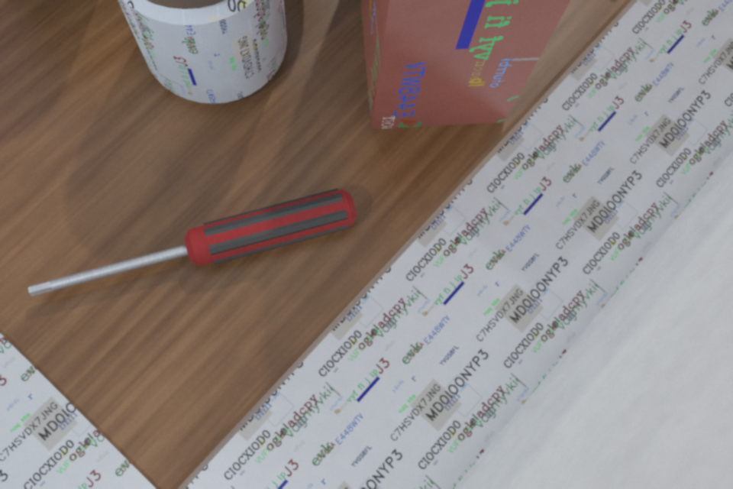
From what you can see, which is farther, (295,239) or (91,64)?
(91,64)

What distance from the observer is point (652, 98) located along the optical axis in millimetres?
1330

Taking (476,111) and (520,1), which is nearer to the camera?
(520,1)

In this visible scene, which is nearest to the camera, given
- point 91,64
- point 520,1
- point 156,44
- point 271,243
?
point 520,1

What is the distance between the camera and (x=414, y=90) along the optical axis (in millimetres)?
346

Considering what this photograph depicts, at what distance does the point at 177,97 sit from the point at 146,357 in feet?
0.427

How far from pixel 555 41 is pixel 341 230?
156mm

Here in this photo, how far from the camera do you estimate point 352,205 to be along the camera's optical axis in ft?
1.169

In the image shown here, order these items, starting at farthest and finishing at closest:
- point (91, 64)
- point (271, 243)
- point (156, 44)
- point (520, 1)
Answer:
point (91, 64)
point (271, 243)
point (156, 44)
point (520, 1)

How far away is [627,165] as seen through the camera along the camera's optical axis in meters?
1.295

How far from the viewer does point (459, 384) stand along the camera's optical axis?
118.4 centimetres

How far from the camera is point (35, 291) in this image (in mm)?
343

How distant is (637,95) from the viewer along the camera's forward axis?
133.1 cm

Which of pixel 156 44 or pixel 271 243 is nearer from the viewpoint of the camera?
pixel 156 44

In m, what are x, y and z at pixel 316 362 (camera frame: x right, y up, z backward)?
(-0.077, -0.183, -1.182)

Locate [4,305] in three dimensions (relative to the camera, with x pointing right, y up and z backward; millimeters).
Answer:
(-167, -28, -352)

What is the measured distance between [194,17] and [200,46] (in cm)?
1.9

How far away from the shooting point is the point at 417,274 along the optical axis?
122.6 cm

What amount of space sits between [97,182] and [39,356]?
0.283ft

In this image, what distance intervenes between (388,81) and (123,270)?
0.483 ft

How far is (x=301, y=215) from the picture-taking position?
0.352 meters

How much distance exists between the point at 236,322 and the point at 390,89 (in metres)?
0.128

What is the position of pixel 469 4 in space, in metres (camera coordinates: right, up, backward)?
(0.038, 0.088, -0.281)
